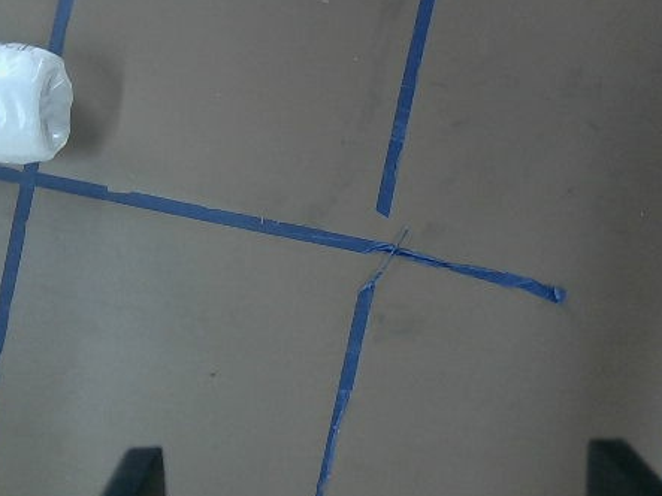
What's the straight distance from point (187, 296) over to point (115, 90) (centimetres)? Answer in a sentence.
distance from point (187, 296) to point (115, 90) is roughly 15.2cm
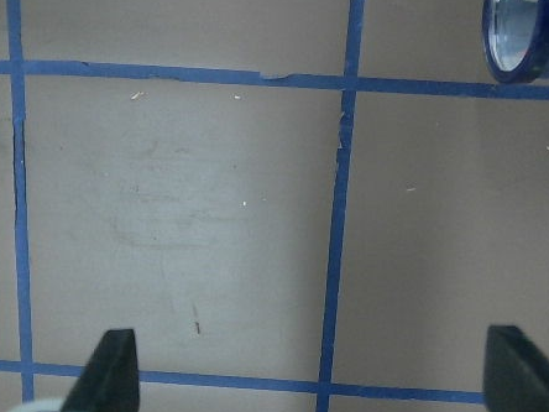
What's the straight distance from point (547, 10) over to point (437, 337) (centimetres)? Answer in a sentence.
distance from point (547, 10) to point (437, 337) is roughly 25.5cm
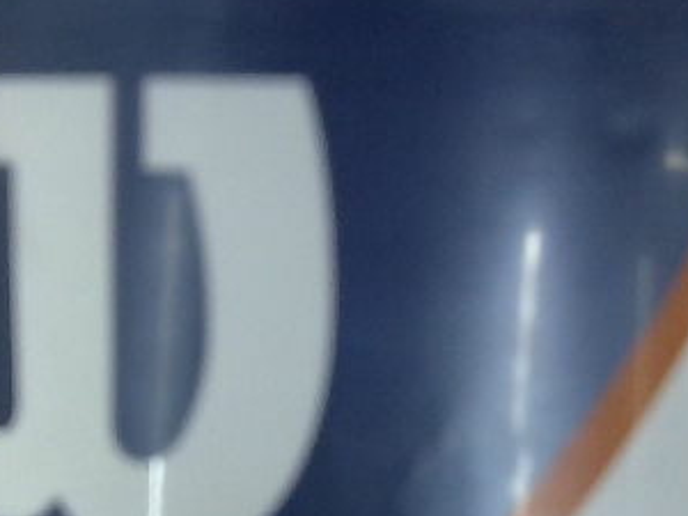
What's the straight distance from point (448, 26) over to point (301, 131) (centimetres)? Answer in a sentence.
distance from point (448, 26) to point (301, 131) is roughly 1.1cm
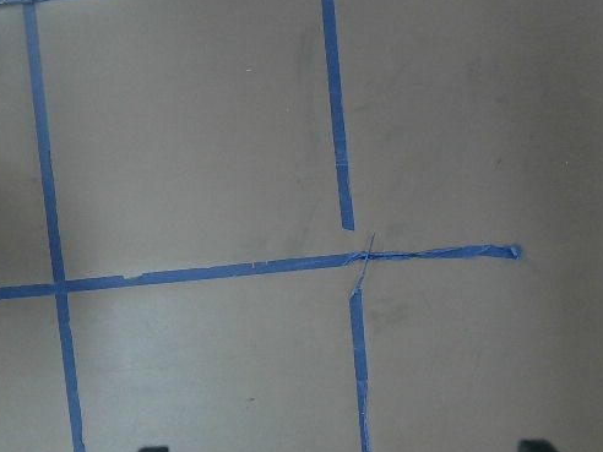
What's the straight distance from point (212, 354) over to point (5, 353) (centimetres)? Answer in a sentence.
distance from point (212, 354) to point (5, 353) is roughly 17.9cm
